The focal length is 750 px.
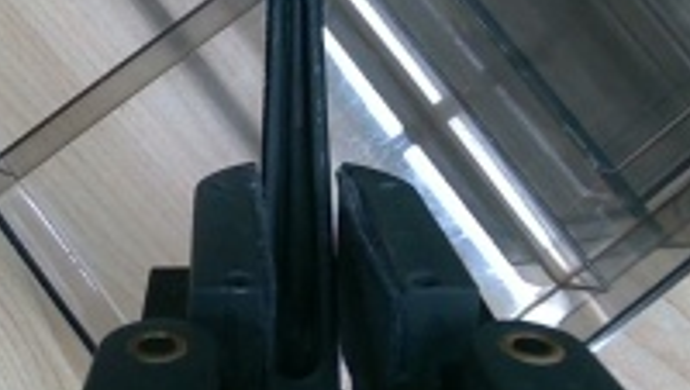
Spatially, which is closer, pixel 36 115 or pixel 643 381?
pixel 36 115

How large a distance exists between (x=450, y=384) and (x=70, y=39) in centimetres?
15.6

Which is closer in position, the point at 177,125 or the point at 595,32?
the point at 177,125

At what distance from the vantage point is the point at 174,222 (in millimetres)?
193

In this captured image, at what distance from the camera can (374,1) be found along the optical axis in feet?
0.691

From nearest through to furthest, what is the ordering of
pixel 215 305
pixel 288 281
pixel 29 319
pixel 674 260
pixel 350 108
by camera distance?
pixel 215 305, pixel 288 281, pixel 674 260, pixel 29 319, pixel 350 108

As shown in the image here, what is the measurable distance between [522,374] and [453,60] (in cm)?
15.4

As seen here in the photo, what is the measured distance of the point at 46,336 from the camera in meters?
0.184

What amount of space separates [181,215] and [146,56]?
0.044 metres

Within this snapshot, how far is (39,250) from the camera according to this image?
0.185 metres

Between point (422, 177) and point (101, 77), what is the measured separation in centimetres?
9.0

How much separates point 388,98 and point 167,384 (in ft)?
0.498

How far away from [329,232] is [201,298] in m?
0.031

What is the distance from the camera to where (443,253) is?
84 mm

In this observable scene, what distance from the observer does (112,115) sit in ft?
0.633

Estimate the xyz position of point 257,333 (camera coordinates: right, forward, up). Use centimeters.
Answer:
(-0.9, 7.6, -1.4)

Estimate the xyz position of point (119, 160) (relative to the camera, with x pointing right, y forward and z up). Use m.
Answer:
(-0.060, 0.192, 0.009)

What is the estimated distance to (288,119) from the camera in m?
0.108

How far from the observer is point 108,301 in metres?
0.188

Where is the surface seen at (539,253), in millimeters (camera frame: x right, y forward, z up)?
(51, 210, -16)

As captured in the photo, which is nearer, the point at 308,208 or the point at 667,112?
the point at 308,208

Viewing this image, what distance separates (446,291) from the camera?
0.076 m

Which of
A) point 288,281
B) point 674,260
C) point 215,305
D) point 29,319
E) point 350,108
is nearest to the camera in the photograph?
point 215,305
